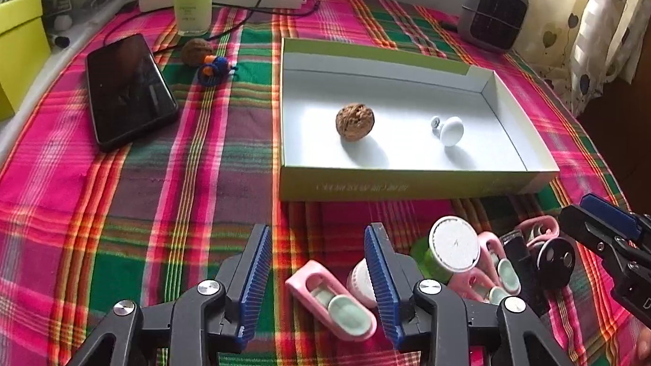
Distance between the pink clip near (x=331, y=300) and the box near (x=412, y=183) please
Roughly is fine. About 89 mm.
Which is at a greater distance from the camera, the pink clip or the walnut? I think the walnut.
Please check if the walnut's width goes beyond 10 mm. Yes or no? Yes
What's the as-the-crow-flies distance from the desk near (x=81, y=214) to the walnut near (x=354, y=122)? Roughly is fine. Best guess: 206 mm.
